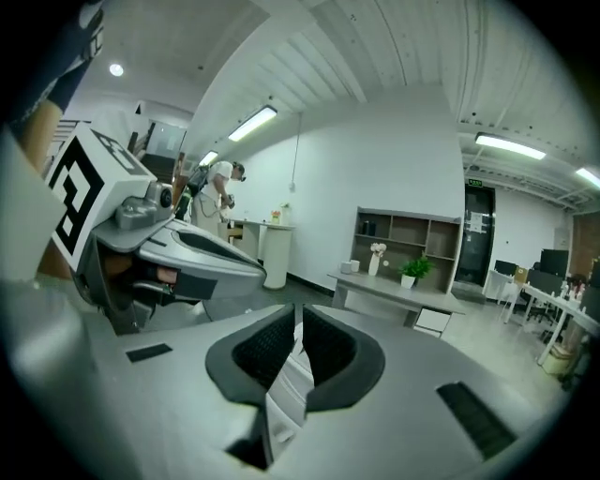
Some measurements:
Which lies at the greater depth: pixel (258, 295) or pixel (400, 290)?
pixel (258, 295)
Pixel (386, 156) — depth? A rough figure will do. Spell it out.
one hundred sixteen centimetres
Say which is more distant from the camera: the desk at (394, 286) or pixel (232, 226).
pixel (232, 226)
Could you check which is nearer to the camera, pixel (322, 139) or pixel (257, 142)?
pixel (322, 139)
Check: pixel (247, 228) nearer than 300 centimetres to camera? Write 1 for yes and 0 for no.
1
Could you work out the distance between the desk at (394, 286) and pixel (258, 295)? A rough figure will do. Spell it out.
one hundred twenty-seven centimetres
